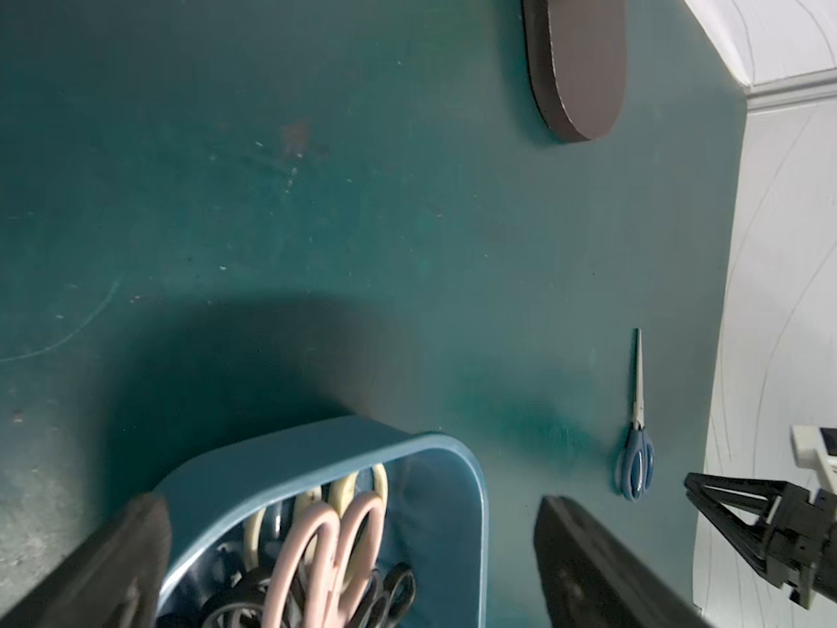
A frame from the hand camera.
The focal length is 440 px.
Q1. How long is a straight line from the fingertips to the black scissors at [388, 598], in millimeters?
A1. Looks like 158 mm.

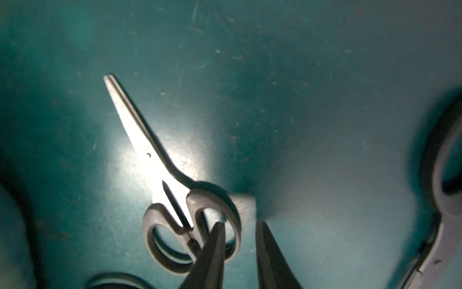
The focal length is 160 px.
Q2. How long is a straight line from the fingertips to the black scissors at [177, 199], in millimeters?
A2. Looks like 39 mm.

